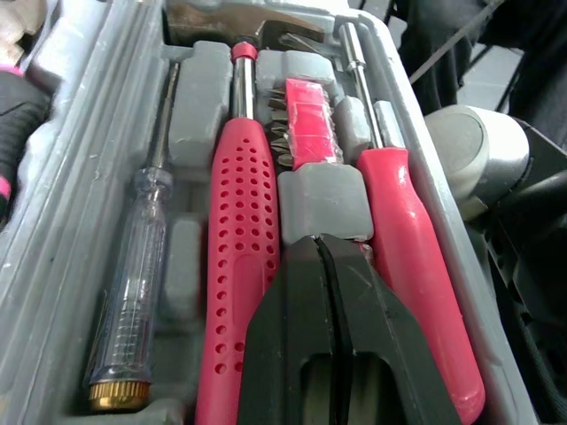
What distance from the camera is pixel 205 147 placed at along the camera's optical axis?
117 mm

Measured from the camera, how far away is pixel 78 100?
0.111m

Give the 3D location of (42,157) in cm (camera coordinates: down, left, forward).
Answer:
(-1.5, 6.7, 9.6)

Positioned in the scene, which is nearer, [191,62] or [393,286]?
[393,286]

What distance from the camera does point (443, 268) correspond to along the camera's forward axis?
0.329ft

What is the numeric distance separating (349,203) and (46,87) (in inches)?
4.20

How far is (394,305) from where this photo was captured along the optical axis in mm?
66

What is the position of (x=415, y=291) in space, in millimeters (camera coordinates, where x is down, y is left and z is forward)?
(22, -36, 95)

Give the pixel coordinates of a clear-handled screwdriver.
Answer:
(133, 266)

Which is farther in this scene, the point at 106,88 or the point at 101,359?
the point at 106,88

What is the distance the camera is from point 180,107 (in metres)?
0.124

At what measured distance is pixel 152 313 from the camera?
0.288 feet

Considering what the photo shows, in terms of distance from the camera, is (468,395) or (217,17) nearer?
(468,395)

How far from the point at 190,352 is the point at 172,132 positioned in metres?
0.070

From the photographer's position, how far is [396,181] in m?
0.117

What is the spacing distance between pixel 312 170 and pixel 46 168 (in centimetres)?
7.7

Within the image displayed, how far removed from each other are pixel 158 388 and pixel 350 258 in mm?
53

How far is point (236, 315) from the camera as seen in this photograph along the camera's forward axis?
0.274 ft
